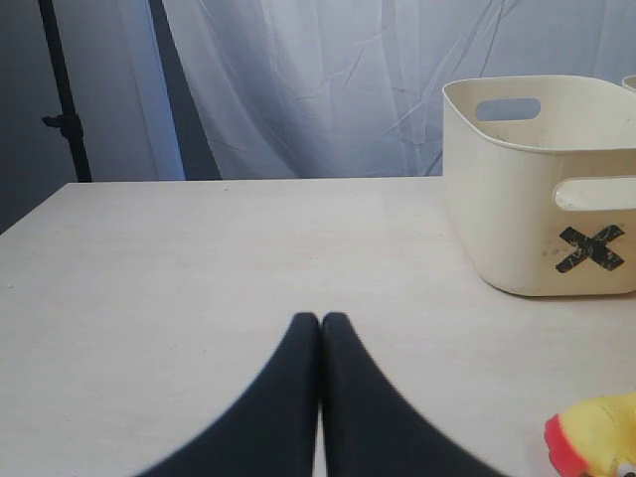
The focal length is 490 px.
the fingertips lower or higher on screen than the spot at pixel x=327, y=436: higher
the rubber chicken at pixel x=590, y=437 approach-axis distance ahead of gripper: 11.7 cm
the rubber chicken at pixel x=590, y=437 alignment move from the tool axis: 15.3 cm right, then 14.3 cm down
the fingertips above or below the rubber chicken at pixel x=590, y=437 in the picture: above
